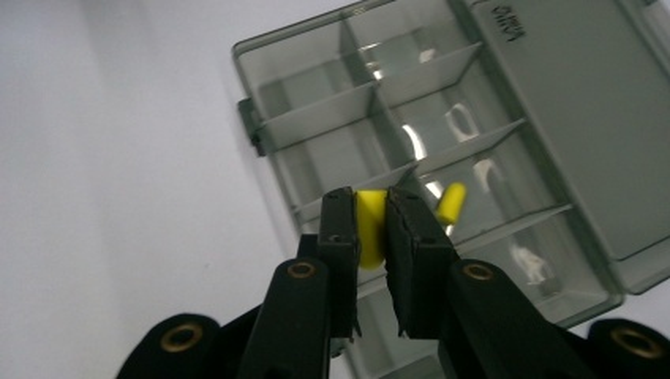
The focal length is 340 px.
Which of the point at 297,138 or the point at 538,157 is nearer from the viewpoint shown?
the point at 538,157

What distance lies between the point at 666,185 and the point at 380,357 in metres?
0.198

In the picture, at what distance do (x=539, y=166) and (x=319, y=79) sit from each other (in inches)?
5.51

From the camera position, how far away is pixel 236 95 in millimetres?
227

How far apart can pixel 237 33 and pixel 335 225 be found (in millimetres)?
209

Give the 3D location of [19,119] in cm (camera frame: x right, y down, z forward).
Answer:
(-20.9, -4.7, 22.7)

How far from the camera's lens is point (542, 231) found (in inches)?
7.93

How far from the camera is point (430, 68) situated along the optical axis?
0.189m

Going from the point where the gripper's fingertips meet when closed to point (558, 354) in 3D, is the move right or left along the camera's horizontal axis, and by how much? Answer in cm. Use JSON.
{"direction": "right", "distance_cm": 2.1}

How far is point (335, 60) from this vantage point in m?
0.228

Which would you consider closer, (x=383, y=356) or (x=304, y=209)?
(x=304, y=209)

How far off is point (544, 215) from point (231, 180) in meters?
0.174

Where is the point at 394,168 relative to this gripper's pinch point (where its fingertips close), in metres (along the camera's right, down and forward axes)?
(0.028, -0.020, 0.099)

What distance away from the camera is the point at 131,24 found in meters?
0.241

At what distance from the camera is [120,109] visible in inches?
8.93

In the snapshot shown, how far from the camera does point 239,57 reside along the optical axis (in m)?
0.187

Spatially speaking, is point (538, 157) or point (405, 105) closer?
point (538, 157)

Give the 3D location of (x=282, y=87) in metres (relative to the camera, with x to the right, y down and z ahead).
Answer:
(-0.034, -0.067, 0.226)

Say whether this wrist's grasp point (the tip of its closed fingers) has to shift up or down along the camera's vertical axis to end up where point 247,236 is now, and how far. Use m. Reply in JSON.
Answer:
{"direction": "down", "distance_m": 0.022}

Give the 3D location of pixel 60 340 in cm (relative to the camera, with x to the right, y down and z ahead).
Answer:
(-15.8, 8.8, 19.7)

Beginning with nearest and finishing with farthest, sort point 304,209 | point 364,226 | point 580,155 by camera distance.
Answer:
1. point 364,226
2. point 304,209
3. point 580,155

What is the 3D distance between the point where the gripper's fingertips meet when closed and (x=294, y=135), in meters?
0.102

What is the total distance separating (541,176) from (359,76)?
0.116 m

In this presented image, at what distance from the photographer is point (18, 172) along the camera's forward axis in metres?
0.219

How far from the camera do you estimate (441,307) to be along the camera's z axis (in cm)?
7.0

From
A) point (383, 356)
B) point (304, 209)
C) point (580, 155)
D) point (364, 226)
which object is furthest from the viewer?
point (580, 155)

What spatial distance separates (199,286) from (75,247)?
8.3cm
